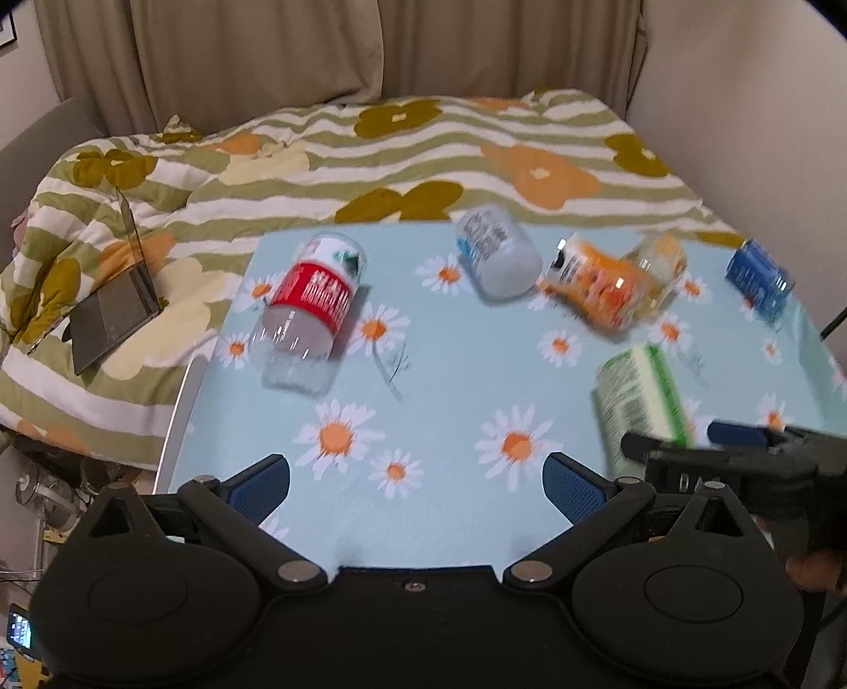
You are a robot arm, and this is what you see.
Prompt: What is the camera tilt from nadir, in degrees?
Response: 37 deg

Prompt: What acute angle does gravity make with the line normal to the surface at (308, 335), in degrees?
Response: 71 deg

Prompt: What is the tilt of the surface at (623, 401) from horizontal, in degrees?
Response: 76 deg

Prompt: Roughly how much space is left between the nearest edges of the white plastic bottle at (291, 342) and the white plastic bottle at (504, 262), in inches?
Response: 3.5 in

